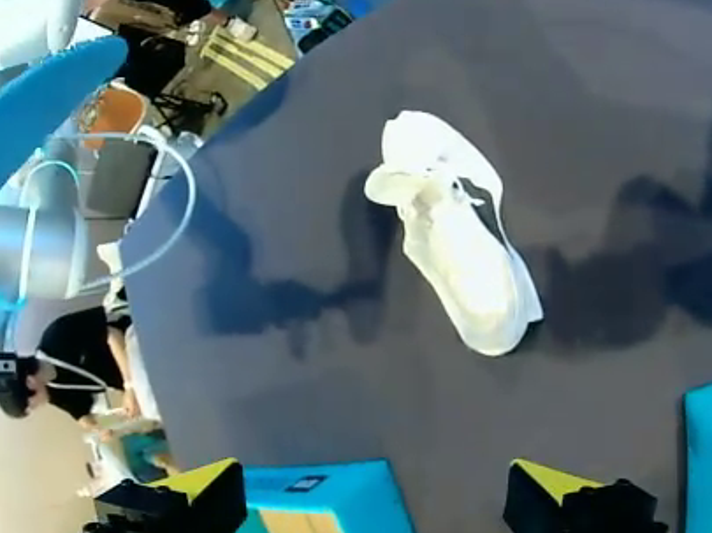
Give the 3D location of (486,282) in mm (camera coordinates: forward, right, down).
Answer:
(320, 116, 12)

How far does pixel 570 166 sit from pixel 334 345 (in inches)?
15.33

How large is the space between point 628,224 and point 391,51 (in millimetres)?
383

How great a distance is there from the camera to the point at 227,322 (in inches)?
25.55

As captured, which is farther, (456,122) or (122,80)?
(122,80)

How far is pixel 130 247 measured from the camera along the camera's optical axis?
865mm

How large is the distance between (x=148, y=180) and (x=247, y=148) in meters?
1.052

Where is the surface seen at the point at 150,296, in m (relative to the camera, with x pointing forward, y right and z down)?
(0.812, -0.505, 0.056)

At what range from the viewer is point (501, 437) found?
392 mm

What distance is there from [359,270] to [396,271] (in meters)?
0.054

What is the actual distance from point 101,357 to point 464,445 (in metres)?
1.493

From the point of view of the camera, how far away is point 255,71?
5.651 feet

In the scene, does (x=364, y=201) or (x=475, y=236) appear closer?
(x=475, y=236)

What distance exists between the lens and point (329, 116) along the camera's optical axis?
525mm

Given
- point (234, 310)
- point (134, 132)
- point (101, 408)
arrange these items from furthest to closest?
point (134, 132)
point (101, 408)
point (234, 310)

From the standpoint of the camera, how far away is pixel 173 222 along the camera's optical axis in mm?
739

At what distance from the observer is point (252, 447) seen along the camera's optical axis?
0.629 m

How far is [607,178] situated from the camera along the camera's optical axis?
333 mm

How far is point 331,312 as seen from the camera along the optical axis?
1.718 ft

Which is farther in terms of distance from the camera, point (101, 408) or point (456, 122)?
point (101, 408)

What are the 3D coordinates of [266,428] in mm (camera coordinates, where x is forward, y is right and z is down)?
(605, -164, 283)

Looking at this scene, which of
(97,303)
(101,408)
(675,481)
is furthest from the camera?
(97,303)

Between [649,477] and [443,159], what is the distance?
1.467 ft
